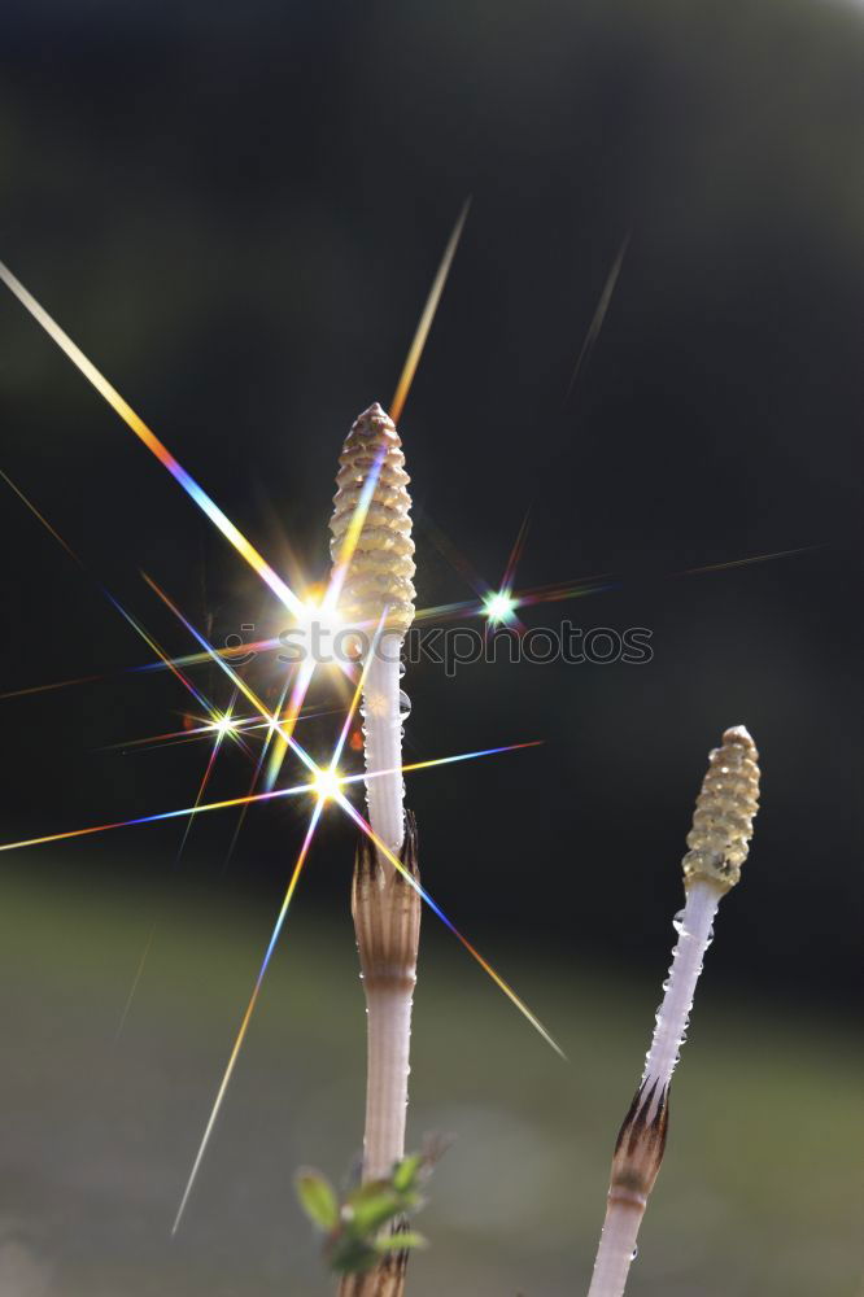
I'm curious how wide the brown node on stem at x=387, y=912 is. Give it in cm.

About 0.8 cm.

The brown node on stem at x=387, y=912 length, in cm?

About 2.0 cm.

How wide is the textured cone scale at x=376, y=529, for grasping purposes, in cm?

About 0.9 cm.

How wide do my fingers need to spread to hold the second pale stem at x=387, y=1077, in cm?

About 0.5 cm.

